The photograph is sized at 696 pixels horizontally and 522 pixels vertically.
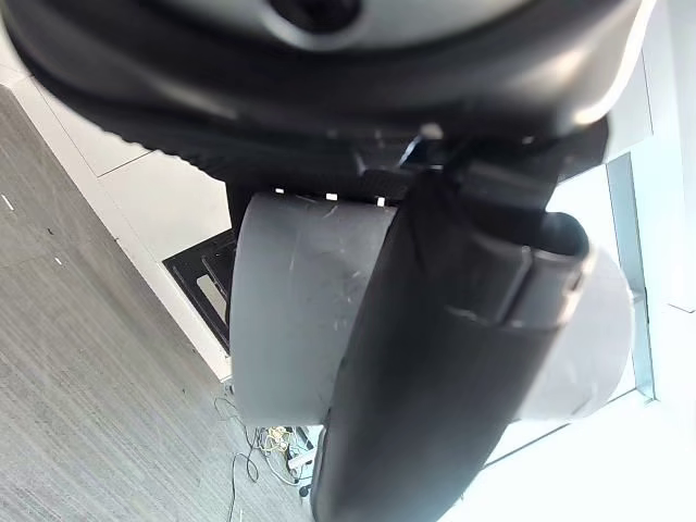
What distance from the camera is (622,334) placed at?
0.103m

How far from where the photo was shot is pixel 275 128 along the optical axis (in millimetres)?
48

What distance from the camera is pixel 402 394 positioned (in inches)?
2.45

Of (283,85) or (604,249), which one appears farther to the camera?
(604,249)

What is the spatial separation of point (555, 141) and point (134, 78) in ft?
0.211

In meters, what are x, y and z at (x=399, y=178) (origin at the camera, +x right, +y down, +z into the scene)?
(0.009, -0.023, 0.081)

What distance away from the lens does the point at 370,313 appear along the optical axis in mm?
65

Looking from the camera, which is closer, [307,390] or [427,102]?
[427,102]

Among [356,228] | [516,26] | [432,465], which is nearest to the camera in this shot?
[516,26]

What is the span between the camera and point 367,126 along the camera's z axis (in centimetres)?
4.8

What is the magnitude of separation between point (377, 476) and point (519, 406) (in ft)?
0.108

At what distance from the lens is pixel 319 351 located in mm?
85

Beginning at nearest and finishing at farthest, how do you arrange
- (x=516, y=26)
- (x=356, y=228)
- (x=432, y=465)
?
1. (x=516, y=26)
2. (x=432, y=465)
3. (x=356, y=228)

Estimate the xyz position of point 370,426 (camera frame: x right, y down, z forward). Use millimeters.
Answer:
(2, 31, 67)

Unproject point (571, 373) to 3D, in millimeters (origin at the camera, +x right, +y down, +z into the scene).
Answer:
(64, 31, 101)

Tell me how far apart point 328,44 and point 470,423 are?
66mm

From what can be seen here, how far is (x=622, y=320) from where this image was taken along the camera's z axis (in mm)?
104

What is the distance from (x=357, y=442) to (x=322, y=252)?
0.152 ft

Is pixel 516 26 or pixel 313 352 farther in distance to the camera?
pixel 313 352

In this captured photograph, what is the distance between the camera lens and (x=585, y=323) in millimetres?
102

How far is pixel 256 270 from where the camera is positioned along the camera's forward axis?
87mm

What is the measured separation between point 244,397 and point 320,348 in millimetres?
27
